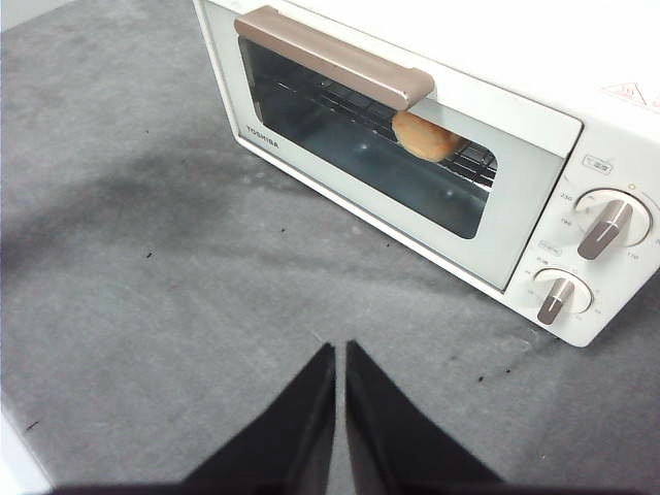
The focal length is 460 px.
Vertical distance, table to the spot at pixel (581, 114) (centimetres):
19.8
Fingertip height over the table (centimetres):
22.6
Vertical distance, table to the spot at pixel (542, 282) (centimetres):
7.7
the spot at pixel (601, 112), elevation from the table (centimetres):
20.2
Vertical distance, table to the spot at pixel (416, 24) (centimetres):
20.2
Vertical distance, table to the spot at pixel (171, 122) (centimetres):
0.0
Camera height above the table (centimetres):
34.4
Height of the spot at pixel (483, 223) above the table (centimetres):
9.6
